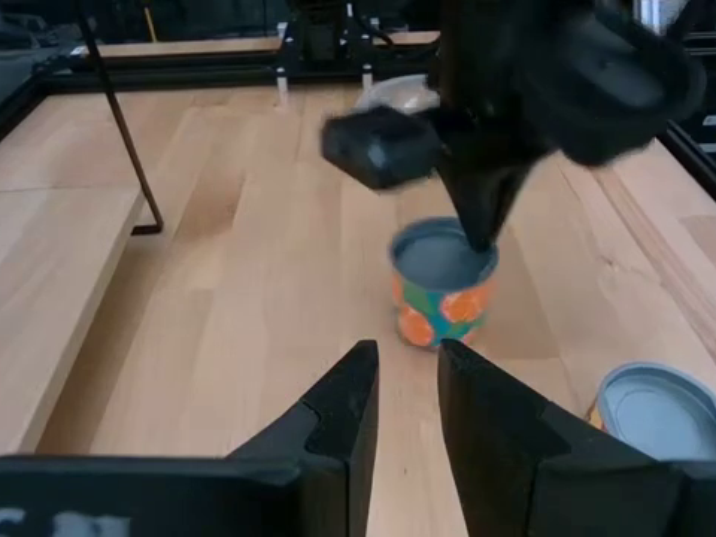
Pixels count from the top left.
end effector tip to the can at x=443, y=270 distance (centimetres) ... 19.0
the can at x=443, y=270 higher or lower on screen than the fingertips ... higher
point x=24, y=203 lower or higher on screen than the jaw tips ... higher
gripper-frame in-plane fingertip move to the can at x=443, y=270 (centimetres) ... 4.0 right, 4.3 down
